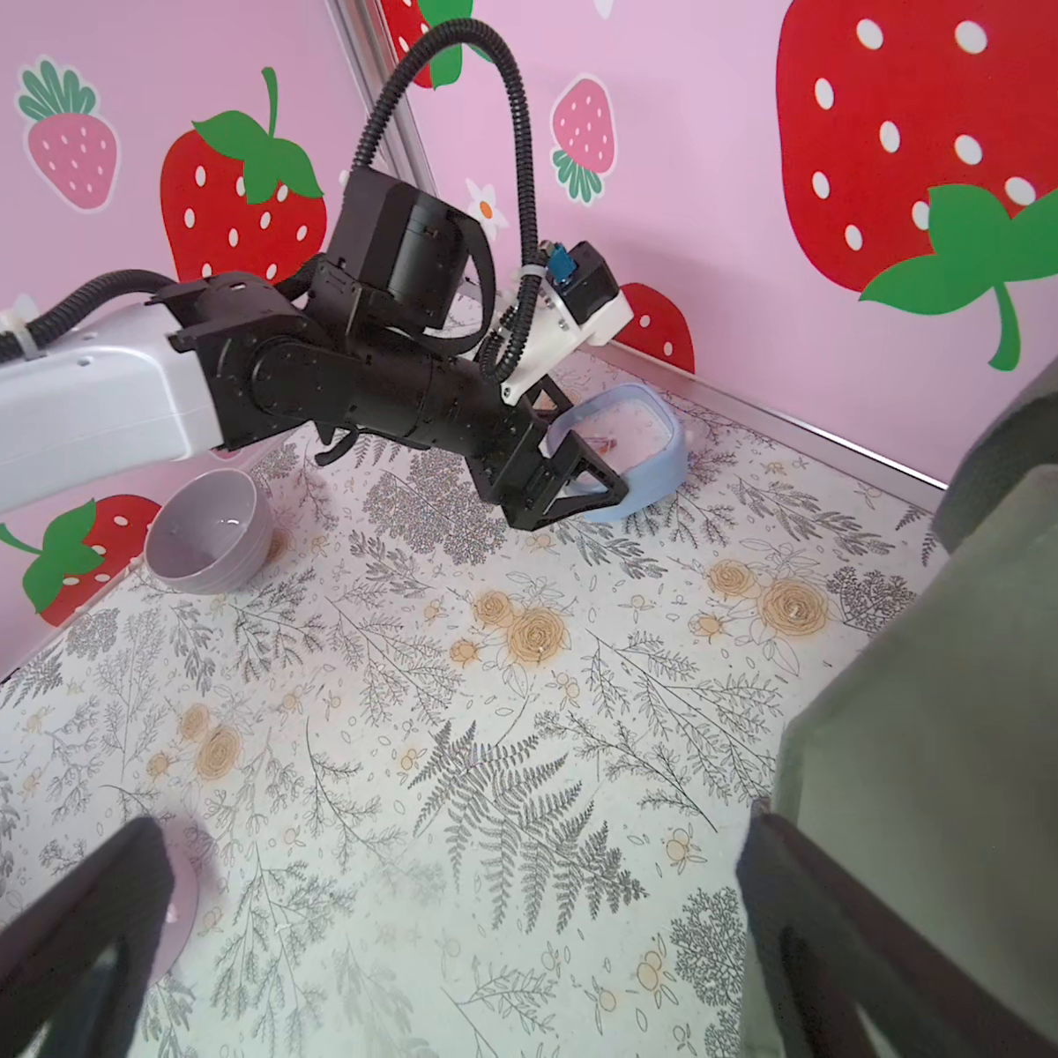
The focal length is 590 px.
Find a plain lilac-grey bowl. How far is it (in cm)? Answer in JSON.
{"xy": [209, 532], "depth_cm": 57.4}
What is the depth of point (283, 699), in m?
0.48
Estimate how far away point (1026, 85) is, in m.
0.27
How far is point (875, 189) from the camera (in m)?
0.34
